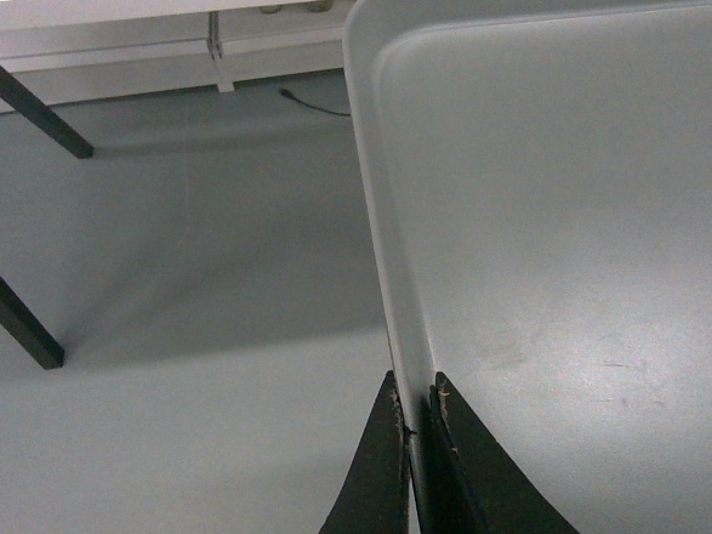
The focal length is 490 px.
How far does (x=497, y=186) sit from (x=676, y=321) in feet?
0.174

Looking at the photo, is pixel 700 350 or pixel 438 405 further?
pixel 700 350

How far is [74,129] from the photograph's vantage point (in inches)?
51.55

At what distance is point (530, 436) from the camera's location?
9.8cm

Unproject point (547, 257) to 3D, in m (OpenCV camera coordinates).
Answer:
(0.046, -0.002, 0.118)

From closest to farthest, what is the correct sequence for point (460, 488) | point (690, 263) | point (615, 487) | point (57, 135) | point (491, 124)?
point (460, 488) → point (615, 487) → point (690, 263) → point (491, 124) → point (57, 135)

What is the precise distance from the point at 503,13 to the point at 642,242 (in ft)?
0.285

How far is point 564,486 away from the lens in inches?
3.73

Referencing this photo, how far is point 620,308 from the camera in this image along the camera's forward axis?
110mm

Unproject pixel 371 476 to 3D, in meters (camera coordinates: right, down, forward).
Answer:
(0.002, 0.030, 0.069)

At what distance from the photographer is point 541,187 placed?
12.8 cm

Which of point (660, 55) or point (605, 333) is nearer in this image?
point (605, 333)

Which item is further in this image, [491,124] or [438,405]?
[491,124]

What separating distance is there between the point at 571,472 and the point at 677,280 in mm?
53

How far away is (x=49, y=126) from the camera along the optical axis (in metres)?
1.103

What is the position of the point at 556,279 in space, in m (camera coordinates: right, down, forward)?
(0.047, 0.003, 0.115)

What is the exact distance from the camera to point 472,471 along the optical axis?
0.070 meters

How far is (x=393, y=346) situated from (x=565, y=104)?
0.095m

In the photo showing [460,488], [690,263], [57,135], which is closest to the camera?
[460,488]

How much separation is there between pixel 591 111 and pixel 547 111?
0.012 m

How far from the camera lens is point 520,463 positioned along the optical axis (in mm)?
95

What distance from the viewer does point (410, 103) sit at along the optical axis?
0.470 feet

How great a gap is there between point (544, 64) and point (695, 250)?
7.2cm
